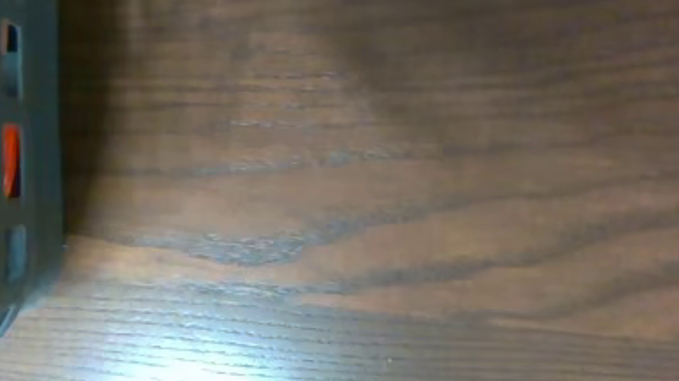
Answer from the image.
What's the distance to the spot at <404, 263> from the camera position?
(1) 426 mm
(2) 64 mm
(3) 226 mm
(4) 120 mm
(3) 226 mm
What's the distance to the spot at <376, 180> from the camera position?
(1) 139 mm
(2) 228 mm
(2) 228 mm
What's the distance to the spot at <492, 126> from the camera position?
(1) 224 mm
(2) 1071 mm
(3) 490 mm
(1) 224 mm
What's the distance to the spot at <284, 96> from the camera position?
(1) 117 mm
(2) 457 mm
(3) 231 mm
(3) 231 mm
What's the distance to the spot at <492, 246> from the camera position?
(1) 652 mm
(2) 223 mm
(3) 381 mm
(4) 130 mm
(2) 223 mm
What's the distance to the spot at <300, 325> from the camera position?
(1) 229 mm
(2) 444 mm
(1) 229 mm
